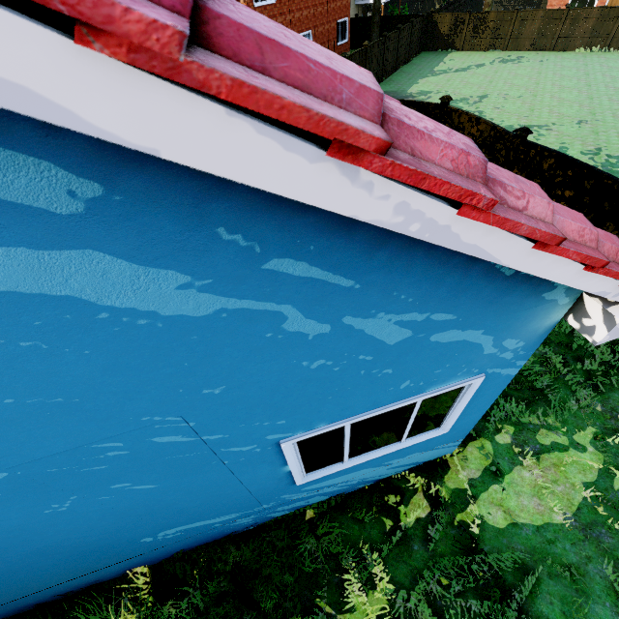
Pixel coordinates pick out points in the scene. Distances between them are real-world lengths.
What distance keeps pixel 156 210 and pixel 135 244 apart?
0.15m

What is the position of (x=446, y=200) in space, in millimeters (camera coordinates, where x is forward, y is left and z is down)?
(1711, -757, -602)

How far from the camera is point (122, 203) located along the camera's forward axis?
974 millimetres

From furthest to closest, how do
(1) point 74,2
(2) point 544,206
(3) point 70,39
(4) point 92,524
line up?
(4) point 92,524
(2) point 544,206
(3) point 70,39
(1) point 74,2

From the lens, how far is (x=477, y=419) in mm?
4035

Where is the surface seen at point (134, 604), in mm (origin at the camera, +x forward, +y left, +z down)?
(4062, 2292, 3878)

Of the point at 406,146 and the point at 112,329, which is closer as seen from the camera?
the point at 406,146

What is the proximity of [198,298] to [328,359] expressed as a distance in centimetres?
95

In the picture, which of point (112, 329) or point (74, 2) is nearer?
point (74, 2)

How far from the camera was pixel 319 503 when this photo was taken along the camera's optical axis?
4.71m

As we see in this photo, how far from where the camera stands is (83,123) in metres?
0.58

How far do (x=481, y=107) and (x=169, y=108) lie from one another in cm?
2100

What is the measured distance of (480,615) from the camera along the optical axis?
3.81 metres

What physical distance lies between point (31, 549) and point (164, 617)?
2422 millimetres

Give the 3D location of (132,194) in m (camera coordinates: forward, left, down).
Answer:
(0.97, 0.55, -0.36)

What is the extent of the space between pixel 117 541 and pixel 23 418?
2657mm

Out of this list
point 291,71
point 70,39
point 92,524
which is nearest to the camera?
point 70,39

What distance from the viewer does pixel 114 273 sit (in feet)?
3.71

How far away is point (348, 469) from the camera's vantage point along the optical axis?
3938 millimetres

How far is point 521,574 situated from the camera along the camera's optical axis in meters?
4.12

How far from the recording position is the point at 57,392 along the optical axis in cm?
147

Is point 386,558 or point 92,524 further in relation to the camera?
point 386,558

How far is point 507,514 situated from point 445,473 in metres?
0.92
